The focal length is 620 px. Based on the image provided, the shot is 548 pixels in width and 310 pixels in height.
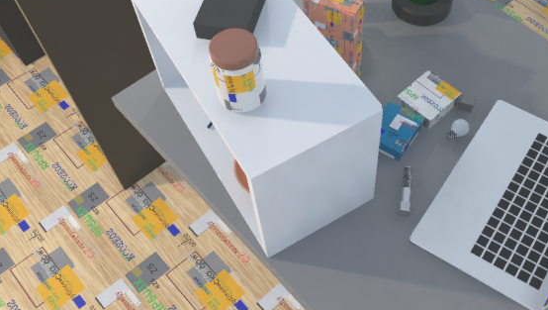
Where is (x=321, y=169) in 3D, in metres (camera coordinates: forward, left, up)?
(0.846, -0.065, -0.020)

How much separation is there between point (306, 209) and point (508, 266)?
31.8cm

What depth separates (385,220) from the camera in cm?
98.7

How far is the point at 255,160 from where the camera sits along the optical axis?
2.569ft

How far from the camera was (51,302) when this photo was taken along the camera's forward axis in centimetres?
176.1

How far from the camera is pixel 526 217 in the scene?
3.130 feet

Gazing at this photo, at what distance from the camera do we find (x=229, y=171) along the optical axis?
1.044 metres

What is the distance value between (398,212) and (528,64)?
1.353ft

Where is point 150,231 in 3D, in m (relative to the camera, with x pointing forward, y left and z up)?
(1.854, 0.358, -0.222)

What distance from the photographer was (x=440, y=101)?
1071 millimetres

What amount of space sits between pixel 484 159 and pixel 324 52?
35.0cm

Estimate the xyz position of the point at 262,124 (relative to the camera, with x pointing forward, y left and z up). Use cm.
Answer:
(81.3, 1.5, 4.0)

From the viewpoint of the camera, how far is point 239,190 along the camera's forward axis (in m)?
1.022

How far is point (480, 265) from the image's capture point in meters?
0.919

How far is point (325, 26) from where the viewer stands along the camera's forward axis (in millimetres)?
1033
